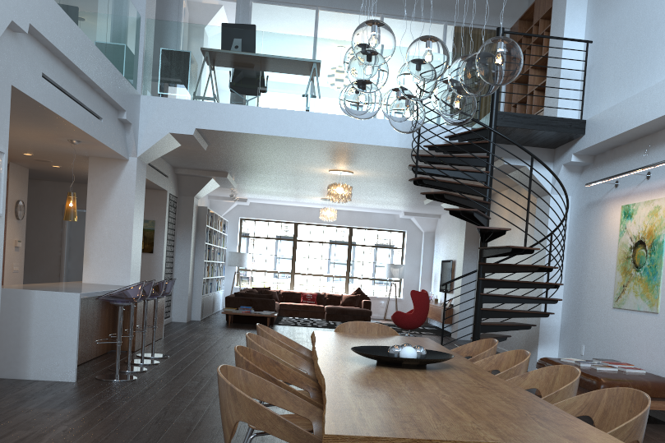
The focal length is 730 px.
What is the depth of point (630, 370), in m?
7.421
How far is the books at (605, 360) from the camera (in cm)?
808.6
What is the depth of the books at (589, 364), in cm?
768.7
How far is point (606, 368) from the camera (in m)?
7.415
